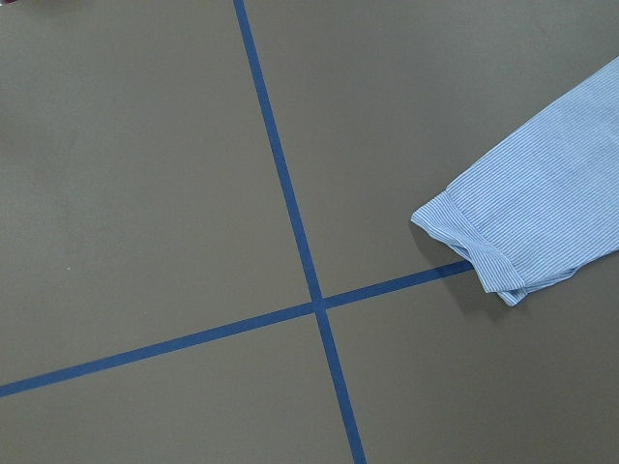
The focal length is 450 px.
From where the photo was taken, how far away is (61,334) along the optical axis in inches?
15.98

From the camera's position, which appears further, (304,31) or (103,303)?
(304,31)

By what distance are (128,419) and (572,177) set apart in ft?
1.457

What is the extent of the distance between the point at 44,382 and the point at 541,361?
431 mm

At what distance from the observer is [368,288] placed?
15.59 inches

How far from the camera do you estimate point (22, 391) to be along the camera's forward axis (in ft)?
1.311

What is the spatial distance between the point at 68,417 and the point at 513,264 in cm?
40.6

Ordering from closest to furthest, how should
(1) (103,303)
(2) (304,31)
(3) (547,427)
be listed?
(3) (547,427), (1) (103,303), (2) (304,31)

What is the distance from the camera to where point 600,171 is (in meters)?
0.399

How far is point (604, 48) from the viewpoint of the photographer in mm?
420

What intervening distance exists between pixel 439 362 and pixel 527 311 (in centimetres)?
8.7

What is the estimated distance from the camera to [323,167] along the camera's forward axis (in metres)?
0.417

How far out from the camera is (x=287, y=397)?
38.4 cm

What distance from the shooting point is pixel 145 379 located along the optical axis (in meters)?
0.395

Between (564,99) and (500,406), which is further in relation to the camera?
(564,99)

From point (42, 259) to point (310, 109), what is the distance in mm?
289

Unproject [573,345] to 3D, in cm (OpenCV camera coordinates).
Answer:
(22.1, 9.3, 37.7)

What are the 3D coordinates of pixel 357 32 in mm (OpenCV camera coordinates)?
(46, -197, 439)

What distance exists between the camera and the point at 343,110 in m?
0.426

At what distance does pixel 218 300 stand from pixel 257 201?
3.79 inches

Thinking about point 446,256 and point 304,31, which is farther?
point 304,31

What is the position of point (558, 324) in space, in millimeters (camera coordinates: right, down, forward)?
(211, 76, 381)

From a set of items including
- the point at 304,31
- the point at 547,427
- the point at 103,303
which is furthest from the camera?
the point at 304,31
